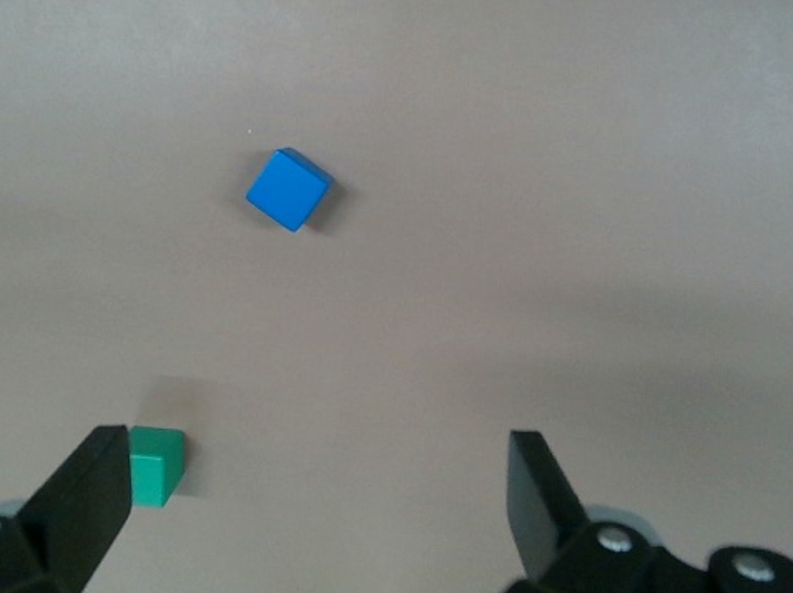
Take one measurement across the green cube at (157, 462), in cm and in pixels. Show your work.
Real span ~ 6.7 cm
Opposite edges: (157, 429), (157, 507)
Span in the image = 507 - 429 = 78 px
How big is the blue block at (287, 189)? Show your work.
Real span ~ 5.4 cm
Opposite edges: (270, 215), (308, 160)
Span in the image = sqrt((308 - 270)**2 + (215 - 160)**2) = 67 px
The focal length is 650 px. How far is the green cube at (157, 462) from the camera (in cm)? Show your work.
Depth = focal length * real span / span in the image = 650 * 6.7 / 78 = 55.8 cm
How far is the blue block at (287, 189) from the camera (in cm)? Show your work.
Depth = focal length * real span / span in the image = 650 * 5.4 / 67 = 52.4 cm
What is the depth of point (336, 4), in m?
0.539
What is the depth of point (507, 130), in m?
0.546
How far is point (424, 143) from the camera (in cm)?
55.2
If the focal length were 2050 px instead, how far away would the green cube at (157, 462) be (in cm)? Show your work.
Depth = focal length * real span / span in the image = 2050 * 6.7 / 78 = 176.1 cm
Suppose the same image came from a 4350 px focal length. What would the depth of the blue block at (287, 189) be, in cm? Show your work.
Depth = focal length * real span / span in the image = 4350 * 5.4 / 67 = 350.6 cm
